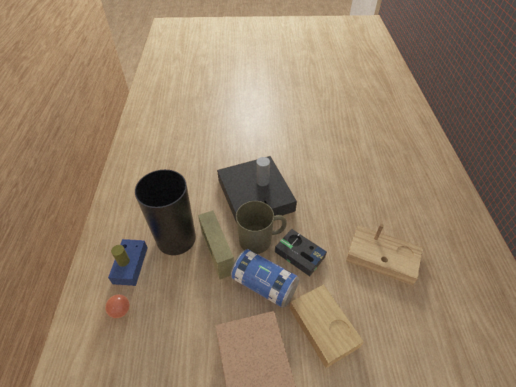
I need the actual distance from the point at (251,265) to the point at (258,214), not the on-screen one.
13.7 cm
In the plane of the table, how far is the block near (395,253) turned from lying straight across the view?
24°
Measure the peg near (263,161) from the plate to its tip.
6.7 cm
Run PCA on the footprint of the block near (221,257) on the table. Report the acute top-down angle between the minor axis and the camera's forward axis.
67°
